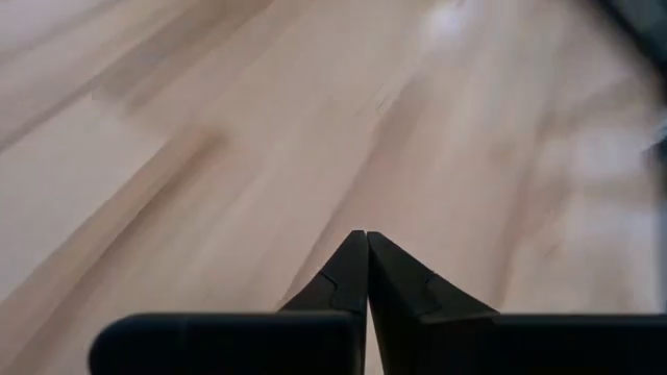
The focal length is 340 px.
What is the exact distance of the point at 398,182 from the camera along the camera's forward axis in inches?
8.97

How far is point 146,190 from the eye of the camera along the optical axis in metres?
0.158

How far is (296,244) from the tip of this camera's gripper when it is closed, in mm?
80

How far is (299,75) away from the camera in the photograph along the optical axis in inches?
8.65

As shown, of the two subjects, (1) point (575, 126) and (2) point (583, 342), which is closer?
(2) point (583, 342)

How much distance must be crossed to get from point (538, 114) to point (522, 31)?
112mm

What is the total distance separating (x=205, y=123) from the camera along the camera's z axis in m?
0.181

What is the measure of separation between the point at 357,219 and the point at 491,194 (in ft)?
0.418

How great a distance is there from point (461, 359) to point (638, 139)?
0.549 m

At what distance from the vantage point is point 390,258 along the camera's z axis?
83 mm

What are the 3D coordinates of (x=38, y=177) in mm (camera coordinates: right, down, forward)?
(-126, -6, 141)

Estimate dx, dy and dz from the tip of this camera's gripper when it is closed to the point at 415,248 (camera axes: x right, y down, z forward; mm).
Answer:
(41, 18, 107)

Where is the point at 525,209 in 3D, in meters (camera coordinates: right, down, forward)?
(0.159, 0.016, 0.281)

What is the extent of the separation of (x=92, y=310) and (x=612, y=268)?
15.65 inches

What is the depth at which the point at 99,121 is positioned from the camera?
0.158m

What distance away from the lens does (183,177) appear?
16.7 centimetres

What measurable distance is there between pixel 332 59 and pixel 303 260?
142 millimetres

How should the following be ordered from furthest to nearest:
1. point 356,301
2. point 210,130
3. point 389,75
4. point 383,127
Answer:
point 389,75 > point 383,127 > point 210,130 > point 356,301

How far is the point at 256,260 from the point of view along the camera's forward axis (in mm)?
170

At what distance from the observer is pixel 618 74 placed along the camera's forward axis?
1.541 ft

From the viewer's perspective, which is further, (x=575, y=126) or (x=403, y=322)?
(x=575, y=126)

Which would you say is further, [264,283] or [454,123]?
[454,123]

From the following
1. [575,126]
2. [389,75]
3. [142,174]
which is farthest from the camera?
[575,126]

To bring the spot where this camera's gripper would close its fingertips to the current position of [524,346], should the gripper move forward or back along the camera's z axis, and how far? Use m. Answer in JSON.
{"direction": "back", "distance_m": 0.074}

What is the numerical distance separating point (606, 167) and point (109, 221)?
457 millimetres

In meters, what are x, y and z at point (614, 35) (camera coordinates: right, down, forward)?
(0.421, -0.234, 0.505)

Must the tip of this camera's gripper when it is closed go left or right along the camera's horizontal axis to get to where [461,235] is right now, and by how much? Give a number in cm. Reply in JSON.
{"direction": "right", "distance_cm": 7.8}
